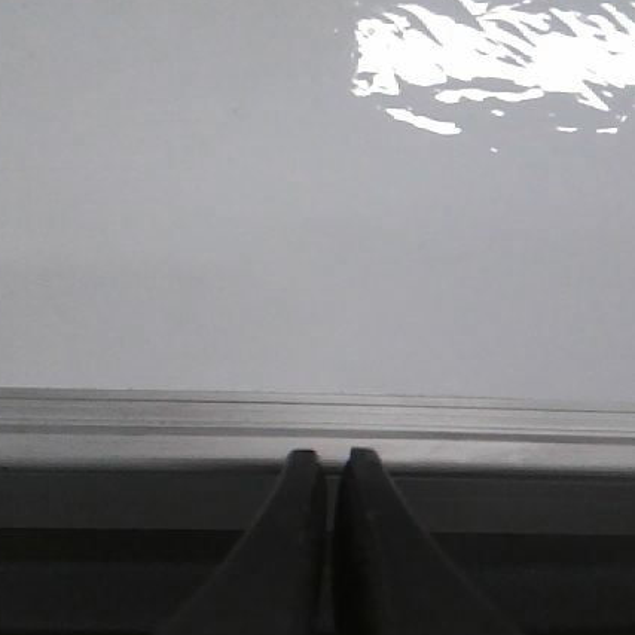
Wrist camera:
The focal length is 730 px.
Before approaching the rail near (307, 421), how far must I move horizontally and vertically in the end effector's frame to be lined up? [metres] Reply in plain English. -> The gripper should go 0.006 m to the left and 0.022 m down.
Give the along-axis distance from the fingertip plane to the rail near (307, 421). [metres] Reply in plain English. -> 0.064 m more.
